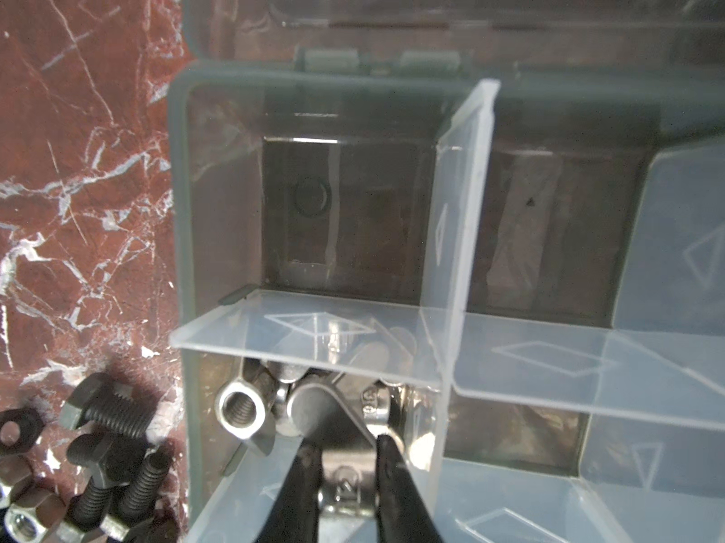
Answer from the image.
> What is the full left/right, up/down, forward/back move of the jaws toward the pale divider @ x=311, y=329? Reply in plain English.
The pale divider @ x=311, y=329 is 0.4 inches left, 1.2 inches up and 0.6 inches forward.
> Is the gripper pointing at the silver nut @ x=241, y=414 tightly enough, meaning within 1 inch?
No.
> whats the distance to the silver bolt @ x=343, y=486 from the gripper fingers
Reply in plain English.
0.6 inches from the fingertips.
> What's the fingertip-to-target distance if the target is the black screws @ x=108, y=414? Reply in plain English.
Roughly 4.8 inches.
